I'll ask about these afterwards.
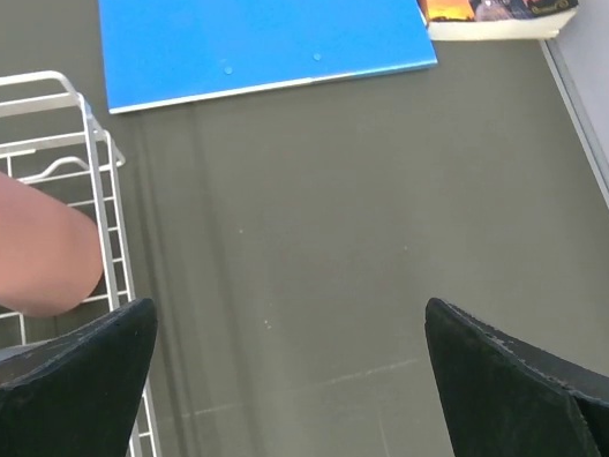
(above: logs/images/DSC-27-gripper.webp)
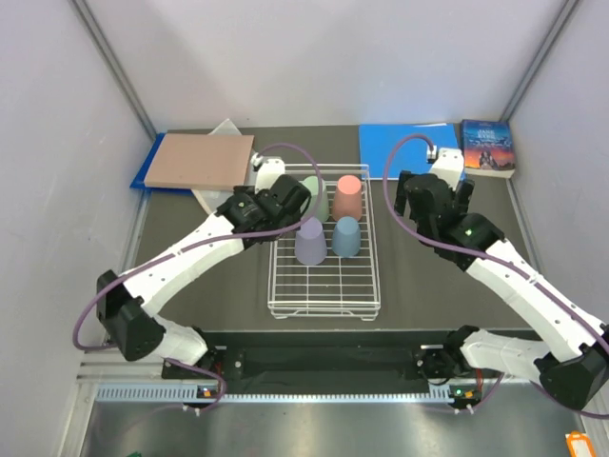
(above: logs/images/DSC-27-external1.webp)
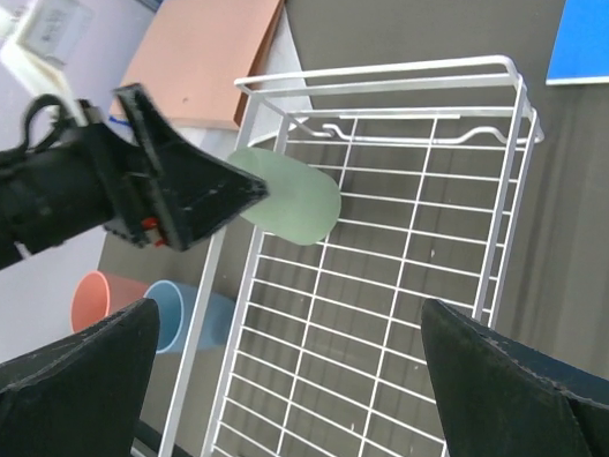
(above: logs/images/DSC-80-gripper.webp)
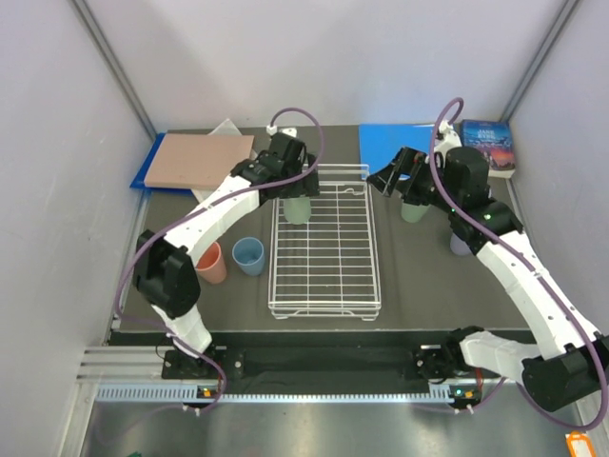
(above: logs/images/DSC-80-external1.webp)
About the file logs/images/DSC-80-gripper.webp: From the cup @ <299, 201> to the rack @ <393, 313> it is 146 mm.
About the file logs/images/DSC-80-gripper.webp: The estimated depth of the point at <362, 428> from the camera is 425 mm.
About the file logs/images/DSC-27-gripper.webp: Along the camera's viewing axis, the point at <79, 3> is 462 mm out.
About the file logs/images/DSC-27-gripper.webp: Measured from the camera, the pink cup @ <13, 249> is 249 mm away.
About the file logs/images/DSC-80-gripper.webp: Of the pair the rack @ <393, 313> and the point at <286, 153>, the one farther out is the point at <286, 153>.
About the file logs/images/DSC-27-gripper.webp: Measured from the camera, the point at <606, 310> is 405 mm away.
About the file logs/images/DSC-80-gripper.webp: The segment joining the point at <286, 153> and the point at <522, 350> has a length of 487 mm.
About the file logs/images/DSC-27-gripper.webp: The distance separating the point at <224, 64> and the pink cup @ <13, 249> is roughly 266 mm.
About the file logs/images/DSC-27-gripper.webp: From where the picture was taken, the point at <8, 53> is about 441 mm away.
